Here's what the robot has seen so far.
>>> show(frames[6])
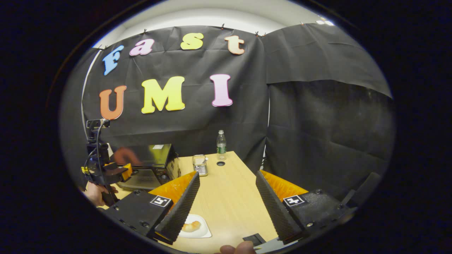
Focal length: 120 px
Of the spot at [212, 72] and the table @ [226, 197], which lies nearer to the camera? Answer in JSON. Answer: {"estimate": "table @ [226, 197]"}
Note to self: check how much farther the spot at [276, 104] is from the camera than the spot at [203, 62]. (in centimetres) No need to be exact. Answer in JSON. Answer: {"estimate_cm": 14}
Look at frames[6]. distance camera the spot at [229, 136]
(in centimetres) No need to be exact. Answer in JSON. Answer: {"estimate_cm": 98}
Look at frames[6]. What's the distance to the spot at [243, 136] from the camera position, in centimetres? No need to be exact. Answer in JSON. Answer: {"estimate_cm": 102}
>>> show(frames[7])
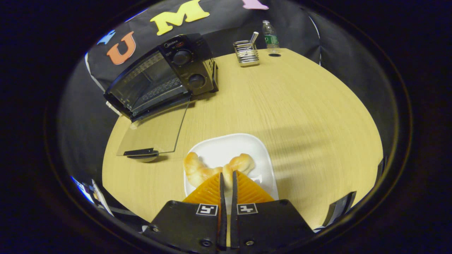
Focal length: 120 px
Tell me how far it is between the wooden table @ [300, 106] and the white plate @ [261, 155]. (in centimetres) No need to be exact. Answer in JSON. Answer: {"estimate_cm": 13}
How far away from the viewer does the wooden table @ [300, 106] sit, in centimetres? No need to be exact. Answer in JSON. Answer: {"estimate_cm": 18}
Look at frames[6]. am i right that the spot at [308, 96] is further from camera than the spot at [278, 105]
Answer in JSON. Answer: {"estimate": false}
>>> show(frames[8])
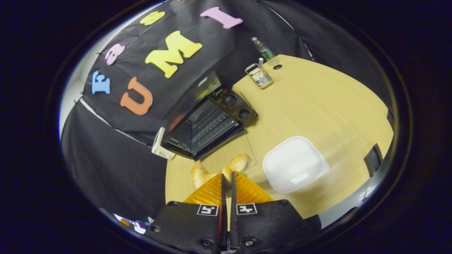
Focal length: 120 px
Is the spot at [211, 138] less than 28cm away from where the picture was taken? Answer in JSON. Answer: {"estimate": false}
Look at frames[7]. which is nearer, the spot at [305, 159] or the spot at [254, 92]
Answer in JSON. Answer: {"estimate": "spot at [305, 159]"}
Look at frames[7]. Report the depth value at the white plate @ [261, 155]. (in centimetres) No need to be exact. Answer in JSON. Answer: {"estimate_cm": 15}
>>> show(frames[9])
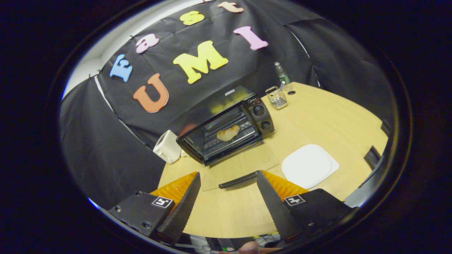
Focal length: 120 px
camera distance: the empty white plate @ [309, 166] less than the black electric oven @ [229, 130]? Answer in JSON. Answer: {"estimate": true}
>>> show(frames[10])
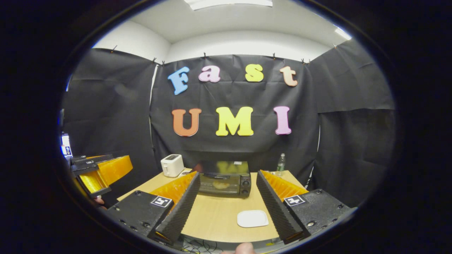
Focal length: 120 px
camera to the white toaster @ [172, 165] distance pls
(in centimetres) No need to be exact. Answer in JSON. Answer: {"estimate_cm": 75}
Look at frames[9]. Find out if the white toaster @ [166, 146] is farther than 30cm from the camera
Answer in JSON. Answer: {"estimate": true}
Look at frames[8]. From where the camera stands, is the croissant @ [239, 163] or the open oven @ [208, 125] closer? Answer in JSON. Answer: {"estimate": "croissant"}
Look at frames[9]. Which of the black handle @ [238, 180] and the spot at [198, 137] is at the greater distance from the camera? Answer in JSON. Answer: {"estimate": "spot at [198, 137]"}
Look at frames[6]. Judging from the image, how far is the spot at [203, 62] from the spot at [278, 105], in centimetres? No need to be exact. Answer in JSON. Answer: {"estimate_cm": 79}
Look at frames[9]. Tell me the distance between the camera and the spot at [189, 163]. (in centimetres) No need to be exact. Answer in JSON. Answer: {"estimate_cm": 57}
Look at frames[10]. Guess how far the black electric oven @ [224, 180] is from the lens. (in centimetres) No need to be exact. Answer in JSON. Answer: {"estimate_cm": 56}
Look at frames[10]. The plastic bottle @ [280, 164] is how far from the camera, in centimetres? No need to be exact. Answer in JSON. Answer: {"estimate_cm": 82}
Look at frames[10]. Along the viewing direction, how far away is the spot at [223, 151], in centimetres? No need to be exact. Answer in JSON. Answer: {"estimate_cm": 109}
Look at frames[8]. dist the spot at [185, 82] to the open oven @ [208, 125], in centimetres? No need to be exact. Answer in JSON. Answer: {"estimate_cm": 48}
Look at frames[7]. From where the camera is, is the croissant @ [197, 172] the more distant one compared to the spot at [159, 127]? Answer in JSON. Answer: {"estimate": false}
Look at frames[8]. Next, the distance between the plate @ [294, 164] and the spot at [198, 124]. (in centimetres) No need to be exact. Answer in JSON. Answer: {"estimate_cm": 46}
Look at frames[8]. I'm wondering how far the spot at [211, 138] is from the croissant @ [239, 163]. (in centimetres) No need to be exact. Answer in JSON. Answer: {"estimate_cm": 31}
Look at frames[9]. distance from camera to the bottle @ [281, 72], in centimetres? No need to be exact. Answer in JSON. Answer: {"estimate_cm": 57}
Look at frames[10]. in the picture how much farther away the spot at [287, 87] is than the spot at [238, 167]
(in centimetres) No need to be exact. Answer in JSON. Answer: {"estimate_cm": 40}
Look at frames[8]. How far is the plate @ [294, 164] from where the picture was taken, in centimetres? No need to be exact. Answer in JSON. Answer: {"estimate_cm": 23}
